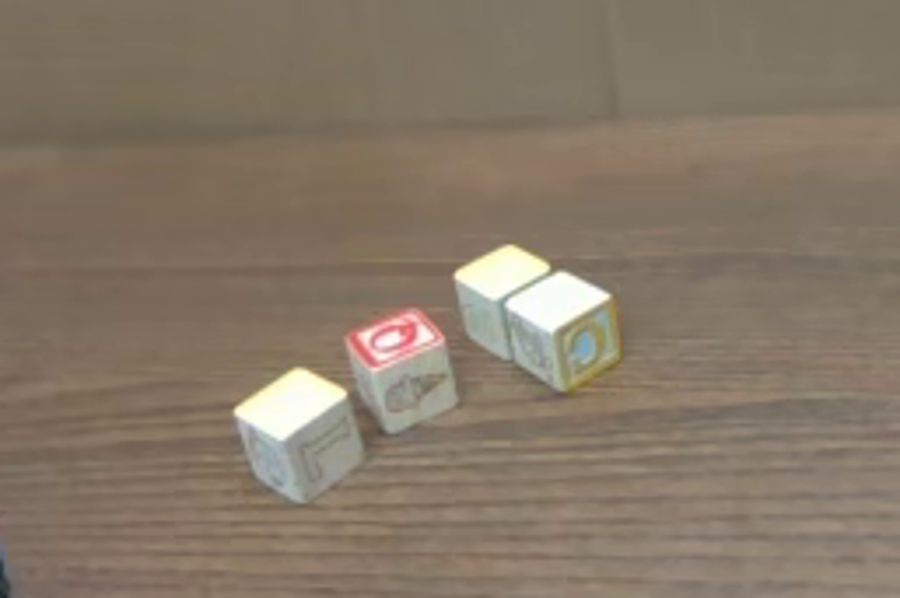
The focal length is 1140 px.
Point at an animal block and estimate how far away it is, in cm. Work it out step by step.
Position in the image: (562, 323)
Edge pixels: (563, 274), (563, 389)
Apparent size = 389 - 274 = 115 px
True size ≈ 4.4 cm
Depth = focal length · true size / apparent size = 1140 · 4.4 / 115 = 43.6 cm
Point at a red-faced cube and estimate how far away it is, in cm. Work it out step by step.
Position in the image: (400, 358)
Edge pixels: (382, 319), (422, 419)
Apparent size = √((422 - 382)² + (419 - 319)²) = 108 px
True size ≈ 4.1 cm
Depth = focal length · true size / apparent size = 1140 · 4.1 / 108 = 43.3 cm
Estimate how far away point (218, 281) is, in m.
0.551
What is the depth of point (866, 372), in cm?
41.2
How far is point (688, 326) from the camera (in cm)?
45.5
